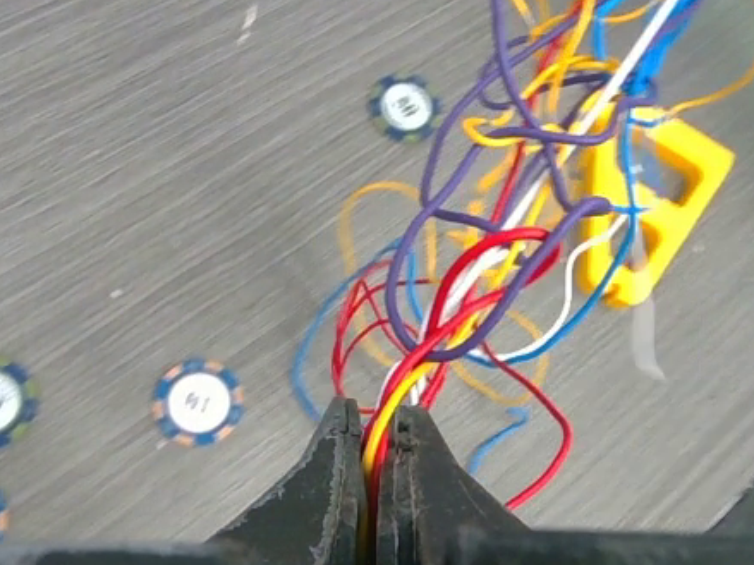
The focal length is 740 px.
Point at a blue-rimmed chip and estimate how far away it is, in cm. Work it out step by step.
Location: (200, 392)
Endpoints: (153, 402), (243, 402)
Size in the image = 243 − 153 = 90 px
Real size ≈ 4.0 cm
Depth = focal length × real size / size in the image = 740 × 4.0 / 90 = 32.9 cm
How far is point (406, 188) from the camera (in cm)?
40.1
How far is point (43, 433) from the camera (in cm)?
32.5
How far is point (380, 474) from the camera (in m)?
0.104
